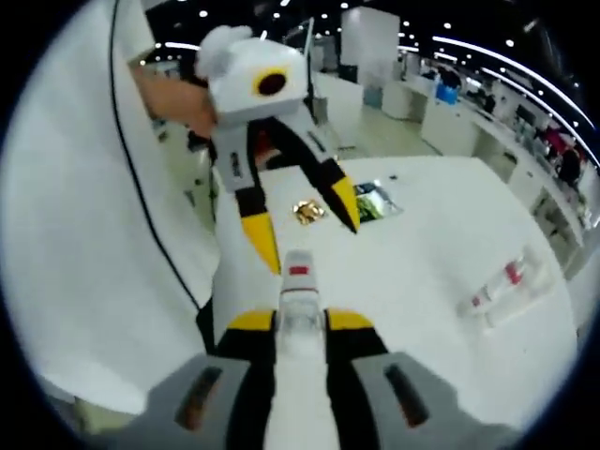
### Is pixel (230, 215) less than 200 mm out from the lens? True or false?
False

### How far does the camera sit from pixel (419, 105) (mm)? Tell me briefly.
Depth: 2622 mm.

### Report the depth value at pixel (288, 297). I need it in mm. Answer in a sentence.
Its depth is about 125 mm.

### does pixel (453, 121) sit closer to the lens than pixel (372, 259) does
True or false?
False

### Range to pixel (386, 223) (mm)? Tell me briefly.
Somewhere near 387 mm.

